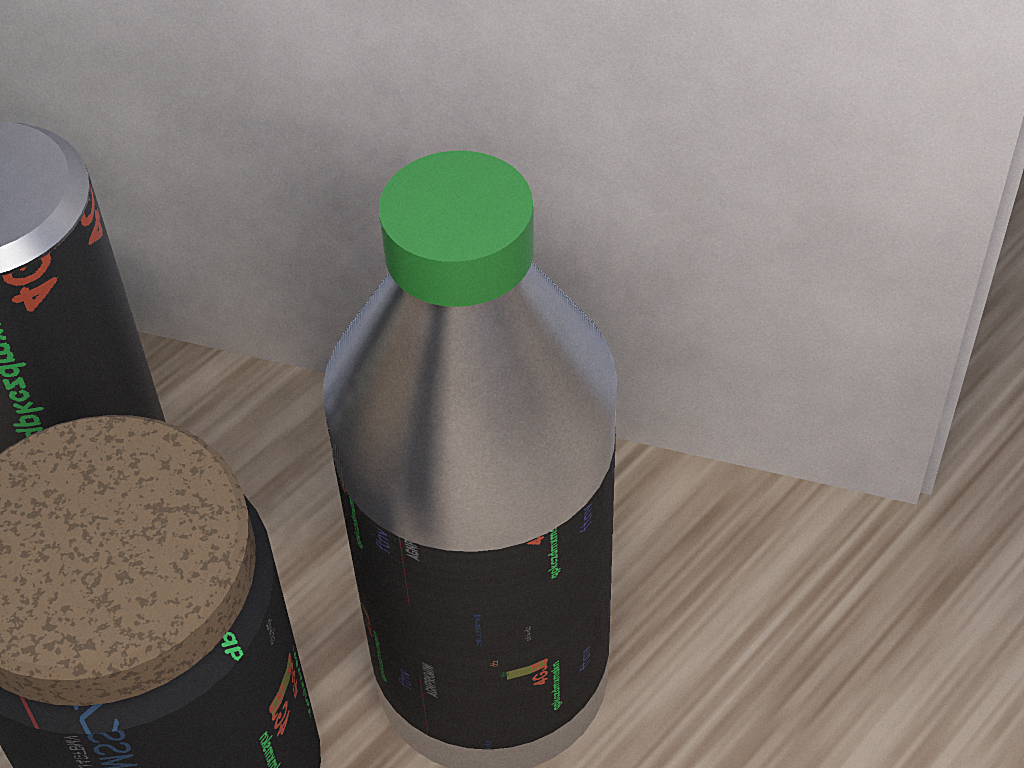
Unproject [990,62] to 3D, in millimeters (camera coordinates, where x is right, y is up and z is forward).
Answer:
(105, 71, 378)

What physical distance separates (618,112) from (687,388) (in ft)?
0.342

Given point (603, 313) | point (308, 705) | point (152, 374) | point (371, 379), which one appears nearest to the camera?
point (371, 379)

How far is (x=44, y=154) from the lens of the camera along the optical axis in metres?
0.417

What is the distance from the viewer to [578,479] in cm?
36.9

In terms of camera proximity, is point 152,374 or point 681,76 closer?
point 681,76

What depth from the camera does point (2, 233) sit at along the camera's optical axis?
0.401 meters

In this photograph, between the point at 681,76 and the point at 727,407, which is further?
the point at 727,407

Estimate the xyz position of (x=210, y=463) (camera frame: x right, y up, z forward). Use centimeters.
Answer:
(-6.6, -1.8, 37.9)

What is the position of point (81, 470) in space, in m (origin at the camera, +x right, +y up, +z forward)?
(-0.095, -0.019, 0.379)

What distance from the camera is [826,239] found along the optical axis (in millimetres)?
435

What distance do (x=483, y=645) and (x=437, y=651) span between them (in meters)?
0.013

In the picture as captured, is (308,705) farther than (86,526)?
Yes

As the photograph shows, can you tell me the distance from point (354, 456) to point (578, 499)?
0.050 m

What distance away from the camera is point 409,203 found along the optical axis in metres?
0.335

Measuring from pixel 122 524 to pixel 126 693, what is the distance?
3.7cm

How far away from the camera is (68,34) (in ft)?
1.505

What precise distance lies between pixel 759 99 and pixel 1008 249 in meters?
0.196

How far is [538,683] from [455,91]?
14.9cm

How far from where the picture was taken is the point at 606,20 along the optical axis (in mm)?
401

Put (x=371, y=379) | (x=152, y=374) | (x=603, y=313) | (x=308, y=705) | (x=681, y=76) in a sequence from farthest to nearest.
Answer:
(x=152, y=374)
(x=603, y=313)
(x=308, y=705)
(x=681, y=76)
(x=371, y=379)

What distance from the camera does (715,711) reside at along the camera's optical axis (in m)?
0.468

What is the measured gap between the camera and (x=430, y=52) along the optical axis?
1.394 ft
